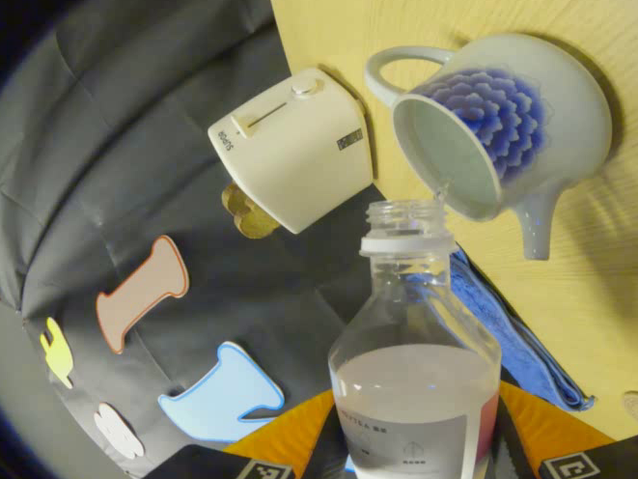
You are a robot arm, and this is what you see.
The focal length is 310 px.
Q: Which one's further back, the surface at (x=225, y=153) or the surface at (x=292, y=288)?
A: the surface at (x=292, y=288)
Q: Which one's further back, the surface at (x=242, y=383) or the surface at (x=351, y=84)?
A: the surface at (x=242, y=383)
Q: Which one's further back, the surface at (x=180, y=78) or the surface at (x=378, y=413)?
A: the surface at (x=180, y=78)
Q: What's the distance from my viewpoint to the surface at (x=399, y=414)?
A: roughly 0.080 meters
